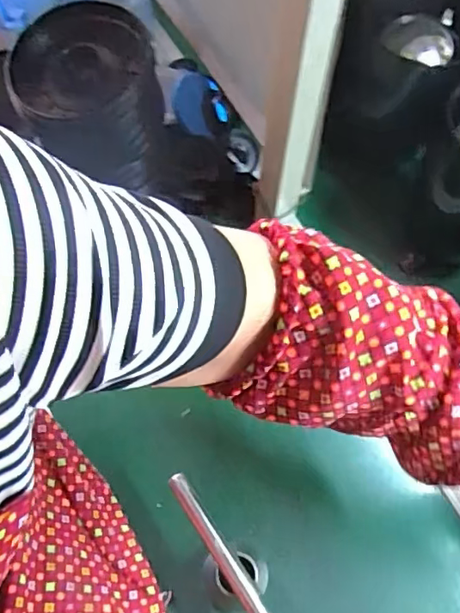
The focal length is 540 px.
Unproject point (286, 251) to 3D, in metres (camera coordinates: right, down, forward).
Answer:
(0.032, -0.029, 0.317)

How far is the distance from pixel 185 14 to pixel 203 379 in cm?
59.6

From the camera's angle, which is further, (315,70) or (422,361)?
(315,70)

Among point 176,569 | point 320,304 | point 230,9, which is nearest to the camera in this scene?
point 320,304

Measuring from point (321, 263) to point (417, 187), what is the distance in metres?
0.424

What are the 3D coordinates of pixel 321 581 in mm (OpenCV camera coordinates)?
(91, 276, 512)

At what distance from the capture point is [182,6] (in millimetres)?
766

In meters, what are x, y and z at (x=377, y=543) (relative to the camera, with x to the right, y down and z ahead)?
(0.155, 0.250, 0.541)

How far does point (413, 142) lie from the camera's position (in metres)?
0.660

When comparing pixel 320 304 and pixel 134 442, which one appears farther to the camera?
pixel 134 442

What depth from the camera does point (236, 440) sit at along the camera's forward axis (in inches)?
22.30

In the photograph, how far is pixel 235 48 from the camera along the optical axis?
0.706m

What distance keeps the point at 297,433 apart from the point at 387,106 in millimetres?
398

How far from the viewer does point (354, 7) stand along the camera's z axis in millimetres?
642

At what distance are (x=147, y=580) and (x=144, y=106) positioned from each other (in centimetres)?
47.1

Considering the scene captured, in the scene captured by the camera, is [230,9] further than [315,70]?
Yes

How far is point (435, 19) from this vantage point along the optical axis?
641mm

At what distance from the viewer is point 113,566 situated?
1.485 feet

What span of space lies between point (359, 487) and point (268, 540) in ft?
0.390

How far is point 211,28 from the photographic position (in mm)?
729

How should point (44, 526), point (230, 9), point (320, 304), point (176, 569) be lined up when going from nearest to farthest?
1. point (320, 304)
2. point (44, 526)
3. point (176, 569)
4. point (230, 9)

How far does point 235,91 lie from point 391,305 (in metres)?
0.519

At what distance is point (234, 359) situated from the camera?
0.338 meters
